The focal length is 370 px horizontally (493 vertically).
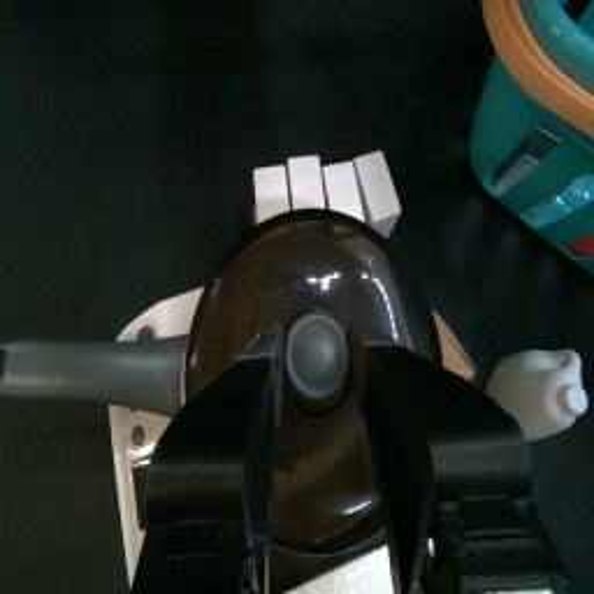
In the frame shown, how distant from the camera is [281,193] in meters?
0.23

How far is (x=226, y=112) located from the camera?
0.30 metres

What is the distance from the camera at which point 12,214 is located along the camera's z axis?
26.2 cm

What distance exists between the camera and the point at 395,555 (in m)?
0.10

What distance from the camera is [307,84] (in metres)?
0.31

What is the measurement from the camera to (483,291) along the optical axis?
0.895 ft

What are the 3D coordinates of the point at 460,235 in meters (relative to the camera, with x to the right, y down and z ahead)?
(0.126, -0.035, 0.283)

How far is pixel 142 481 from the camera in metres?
0.20

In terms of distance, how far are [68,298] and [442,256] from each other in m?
0.27

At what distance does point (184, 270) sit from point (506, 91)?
22.9 cm

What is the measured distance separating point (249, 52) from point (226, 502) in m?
0.31

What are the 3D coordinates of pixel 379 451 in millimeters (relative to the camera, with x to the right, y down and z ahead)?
(25, 37, 114)

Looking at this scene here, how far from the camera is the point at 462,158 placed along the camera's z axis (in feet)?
0.99

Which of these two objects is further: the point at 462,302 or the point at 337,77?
the point at 337,77

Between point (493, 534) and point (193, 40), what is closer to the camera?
point (493, 534)

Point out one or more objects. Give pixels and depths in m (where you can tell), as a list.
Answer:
- dark glass pot lid (314, 395)
- grey handle (82, 365): 0.172 m

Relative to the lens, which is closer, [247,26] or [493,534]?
[493,534]

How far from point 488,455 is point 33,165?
0.33 m
